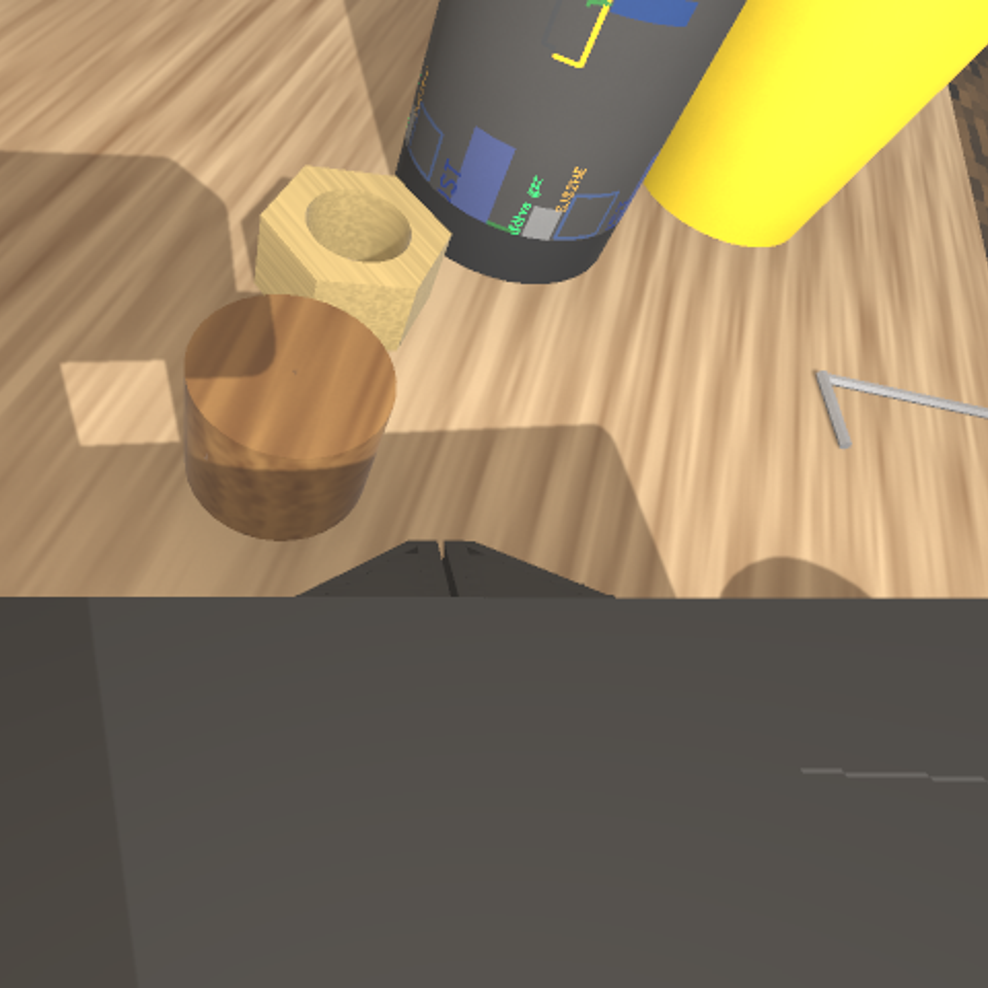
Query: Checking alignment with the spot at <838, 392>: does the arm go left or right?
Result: Right
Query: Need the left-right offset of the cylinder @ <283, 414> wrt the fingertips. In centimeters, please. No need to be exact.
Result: Left by 3 centimeters
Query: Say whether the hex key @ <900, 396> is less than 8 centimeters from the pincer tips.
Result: No
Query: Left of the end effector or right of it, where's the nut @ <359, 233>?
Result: Left
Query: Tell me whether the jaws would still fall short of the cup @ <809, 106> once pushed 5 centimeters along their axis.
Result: Yes
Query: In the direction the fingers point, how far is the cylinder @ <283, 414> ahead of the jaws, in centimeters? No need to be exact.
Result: About 1 centimeter
